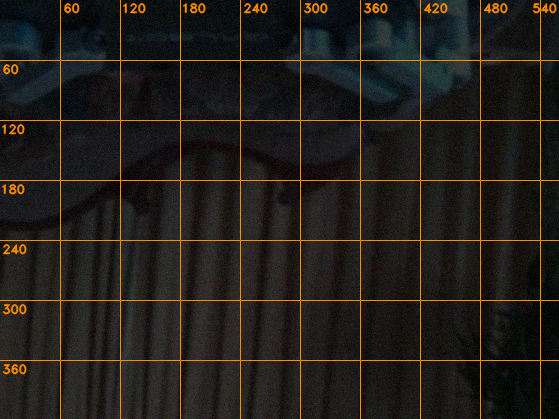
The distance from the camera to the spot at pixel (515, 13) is 1.15 m.
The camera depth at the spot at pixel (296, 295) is 2.57 m.
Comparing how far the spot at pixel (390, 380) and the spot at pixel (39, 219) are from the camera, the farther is the spot at pixel (390, 380).
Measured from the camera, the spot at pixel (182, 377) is 2.54 m away.
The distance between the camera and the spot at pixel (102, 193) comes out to 2.06 m.
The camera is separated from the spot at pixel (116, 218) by 2.60 m.
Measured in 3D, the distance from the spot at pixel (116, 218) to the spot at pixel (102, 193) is 0.55 m.
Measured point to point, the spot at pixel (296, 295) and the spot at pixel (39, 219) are 1.22 m apart.
